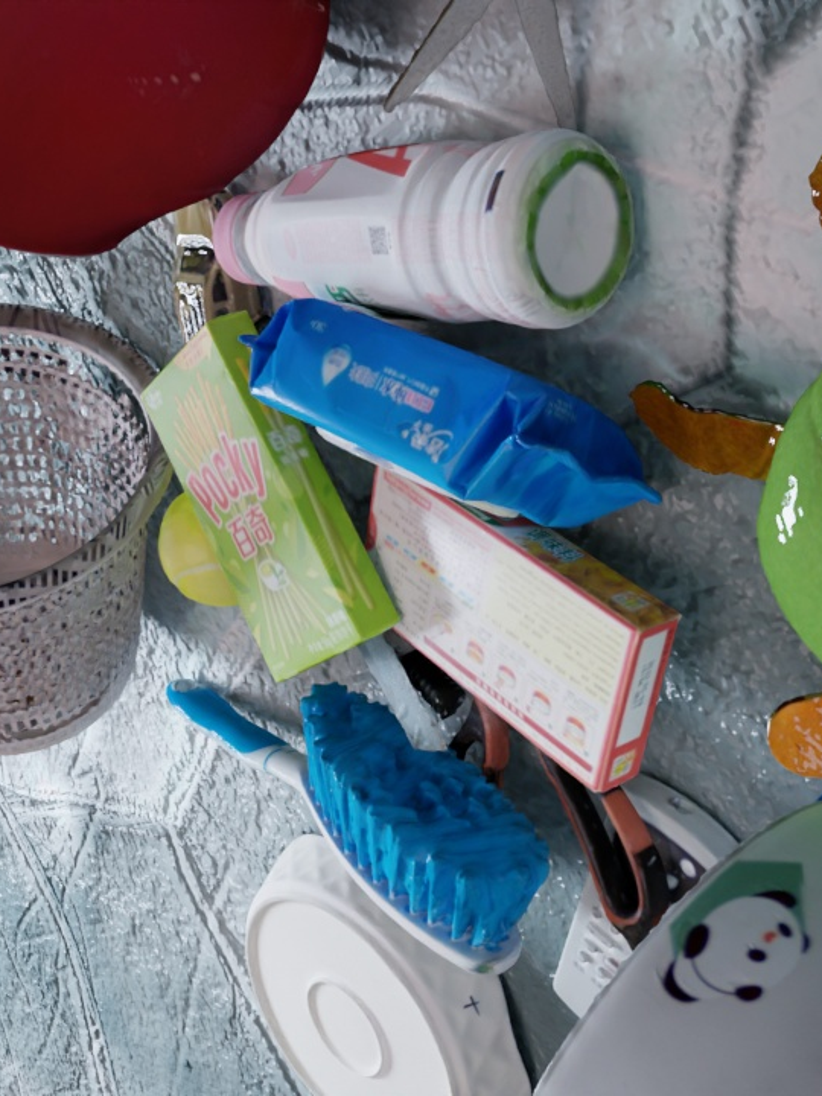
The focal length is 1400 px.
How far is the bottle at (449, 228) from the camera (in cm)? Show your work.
Opposite edges: (213, 228), (632, 228)
Physical size ~ 16.4 cm
Apparent size = 632 - 213 = 419 px
Depth = focal length * physical size / apparent size = 1400 * 16.4 / 419 = 54.8 cm
